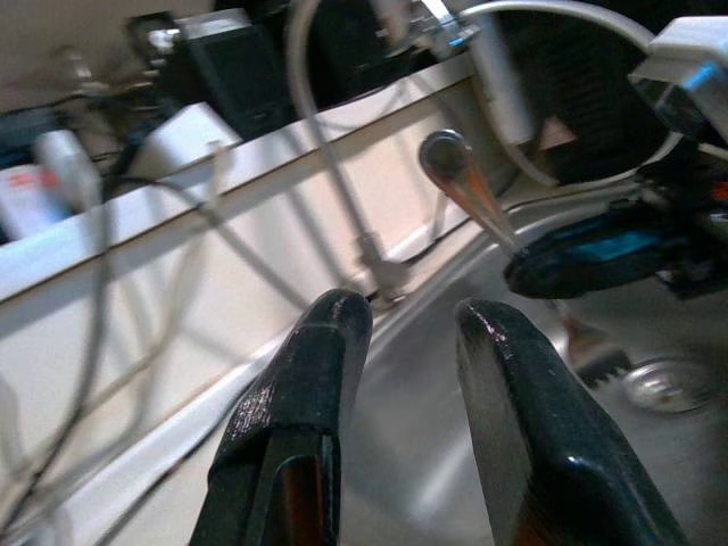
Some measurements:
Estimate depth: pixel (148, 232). 0.435 m
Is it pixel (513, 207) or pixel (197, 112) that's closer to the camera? pixel (197, 112)
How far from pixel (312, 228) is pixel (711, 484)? 0.474 m
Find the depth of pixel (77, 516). 0.381 m
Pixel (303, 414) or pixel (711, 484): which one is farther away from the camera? pixel (711, 484)
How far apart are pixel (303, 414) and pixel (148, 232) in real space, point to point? 0.427 m
